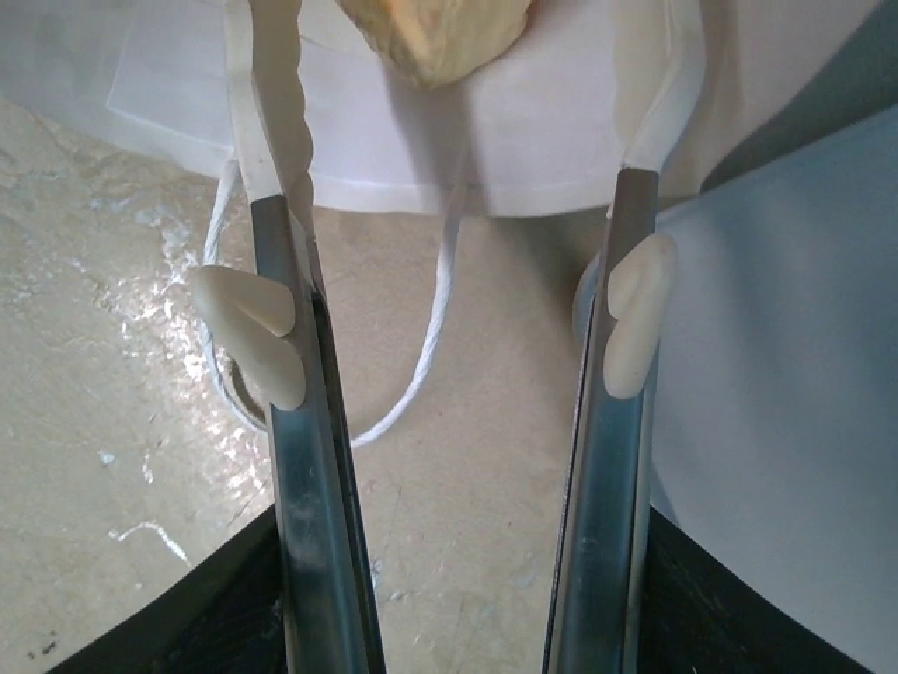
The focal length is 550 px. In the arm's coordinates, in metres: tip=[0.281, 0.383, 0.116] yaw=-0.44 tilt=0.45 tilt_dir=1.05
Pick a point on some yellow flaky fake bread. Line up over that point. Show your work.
Yellow flaky fake bread: pixel (435, 42)
Where the gripper would land: (447, 414)
Offset right in the image ≈ -0.003 m
Offset up in the image ≈ 0.110 m
Image right, in the arm's axes = (cos(yaw), sin(yaw)) = (cos(-0.44), sin(-0.44)) = (0.905, -0.426)
Image up, in the arm's axes = (-sin(yaw), cos(yaw)) = (0.426, 0.905)
Move = offset right × image right + offset up × image up = -0.003 × (0.905, -0.426) + 0.110 × (0.426, 0.905) = (0.044, 0.101) m
New position = tip + move = (0.281, 0.383) + (0.044, 0.101) = (0.325, 0.484) m
Distance to move = √(0.044² + 0.101²) = 0.110 m
Lined up to begin with (within 0.02 m)? 0.110 ≥ 0.02, so no
